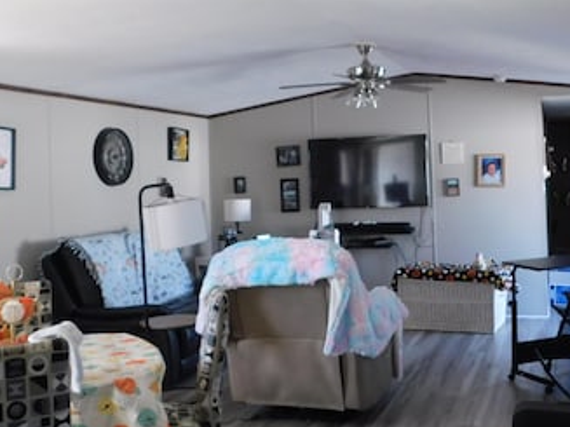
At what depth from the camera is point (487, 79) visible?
706 cm

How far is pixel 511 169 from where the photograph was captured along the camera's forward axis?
279 inches

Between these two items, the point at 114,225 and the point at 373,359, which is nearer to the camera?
the point at 373,359

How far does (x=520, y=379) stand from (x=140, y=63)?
11.7ft

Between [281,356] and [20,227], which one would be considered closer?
[281,356]

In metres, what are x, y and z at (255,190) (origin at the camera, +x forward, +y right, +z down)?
(8.21, -0.34, -0.27)

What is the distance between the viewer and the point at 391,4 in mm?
3824

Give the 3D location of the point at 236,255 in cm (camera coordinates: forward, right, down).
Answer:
(400, -27, 23)

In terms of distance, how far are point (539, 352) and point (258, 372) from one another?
1.79 metres

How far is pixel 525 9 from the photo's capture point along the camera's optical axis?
11.3 ft

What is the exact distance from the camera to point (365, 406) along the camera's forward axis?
13.6 ft

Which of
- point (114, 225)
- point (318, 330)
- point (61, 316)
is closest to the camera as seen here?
point (318, 330)

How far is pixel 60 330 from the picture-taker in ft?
7.71

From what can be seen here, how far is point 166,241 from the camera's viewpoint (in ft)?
13.6

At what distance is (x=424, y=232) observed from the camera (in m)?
7.46

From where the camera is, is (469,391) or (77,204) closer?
(469,391)

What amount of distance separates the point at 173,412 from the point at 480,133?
17.1 feet

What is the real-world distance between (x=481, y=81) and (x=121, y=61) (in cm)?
390

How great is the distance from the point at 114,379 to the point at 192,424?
0.54 m

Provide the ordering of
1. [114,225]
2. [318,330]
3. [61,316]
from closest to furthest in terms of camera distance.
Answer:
[318,330]
[61,316]
[114,225]

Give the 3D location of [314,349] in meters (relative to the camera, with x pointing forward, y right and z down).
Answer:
(4.13, 0.18, 0.79)

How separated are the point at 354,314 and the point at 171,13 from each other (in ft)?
6.58

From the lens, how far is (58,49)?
4.43 m
